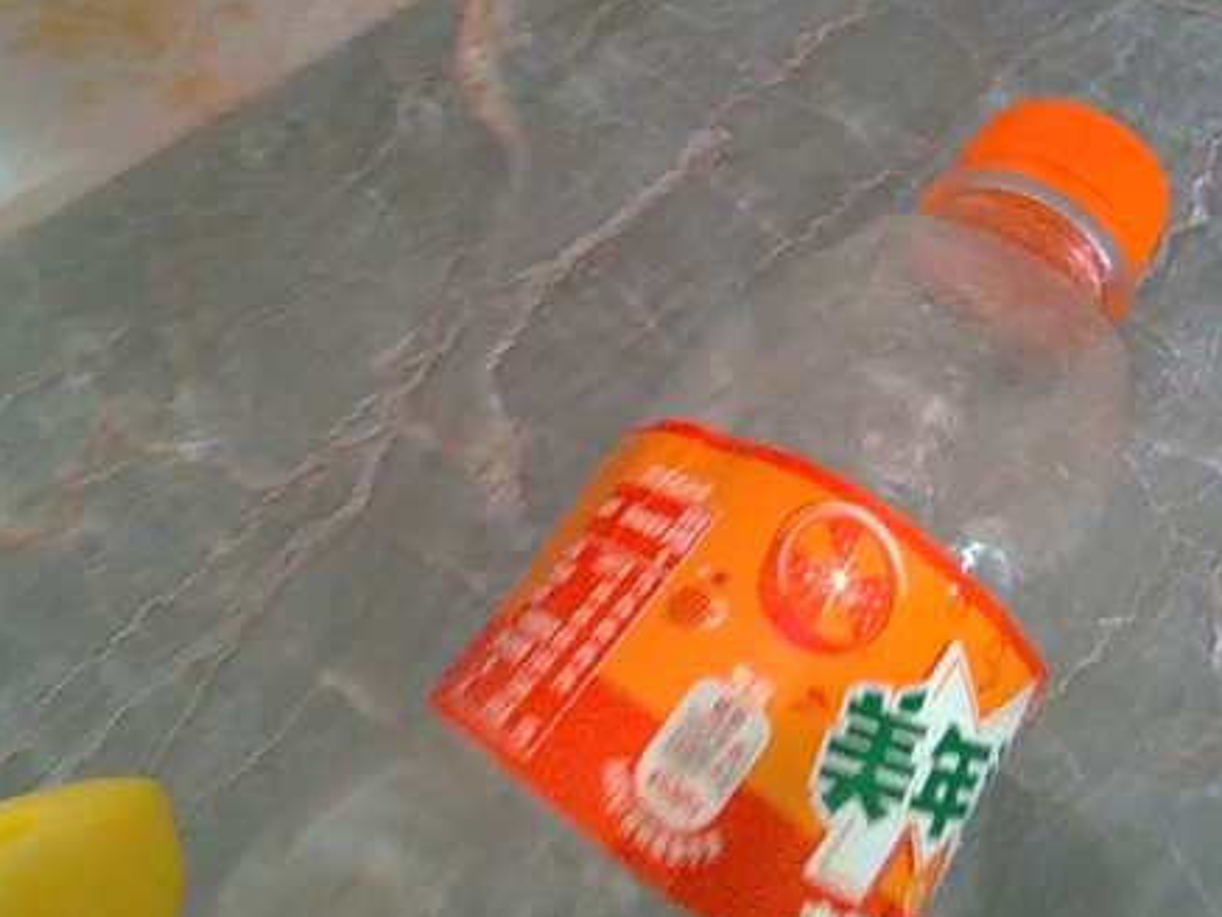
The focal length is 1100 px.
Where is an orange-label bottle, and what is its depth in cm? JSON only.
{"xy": [739, 672], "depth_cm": 10.1}
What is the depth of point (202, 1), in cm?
18.6
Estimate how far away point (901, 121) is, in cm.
18.6
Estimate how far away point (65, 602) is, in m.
0.167
